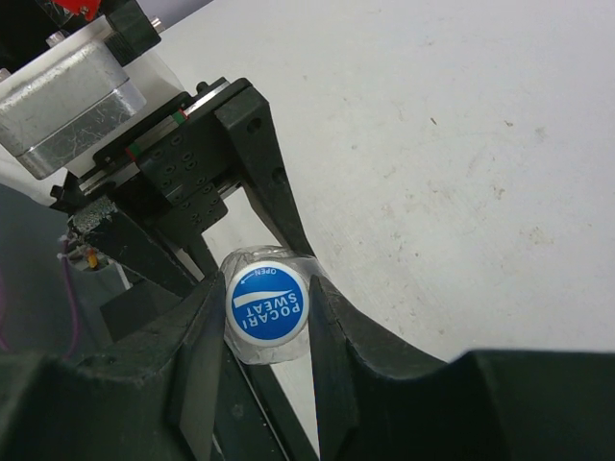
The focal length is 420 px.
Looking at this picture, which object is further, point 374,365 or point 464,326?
point 464,326

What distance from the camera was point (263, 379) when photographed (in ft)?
1.641

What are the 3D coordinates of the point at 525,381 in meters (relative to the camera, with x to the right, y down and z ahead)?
(0.017, 0.012, 0.034)

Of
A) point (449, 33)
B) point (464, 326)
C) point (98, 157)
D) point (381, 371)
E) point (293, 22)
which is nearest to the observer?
point (381, 371)

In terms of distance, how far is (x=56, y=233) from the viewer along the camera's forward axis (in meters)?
0.588

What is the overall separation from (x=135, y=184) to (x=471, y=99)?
0.510 m

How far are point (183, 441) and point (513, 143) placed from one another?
0.570 metres

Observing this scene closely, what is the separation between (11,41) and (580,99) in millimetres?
616

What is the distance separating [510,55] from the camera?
58.5cm

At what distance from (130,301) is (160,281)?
388mm

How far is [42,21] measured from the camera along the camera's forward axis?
17.4 cm

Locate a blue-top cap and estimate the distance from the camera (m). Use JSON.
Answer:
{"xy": [267, 304], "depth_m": 0.137}

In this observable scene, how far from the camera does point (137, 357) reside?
0.237 ft

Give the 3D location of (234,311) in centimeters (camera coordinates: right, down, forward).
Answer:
(-2.4, 2.7, 13.6)

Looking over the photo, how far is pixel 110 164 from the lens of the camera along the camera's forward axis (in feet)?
0.571

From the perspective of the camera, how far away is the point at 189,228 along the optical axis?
23.9cm

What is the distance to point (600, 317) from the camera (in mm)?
478

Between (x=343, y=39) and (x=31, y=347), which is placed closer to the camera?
(x=31, y=347)
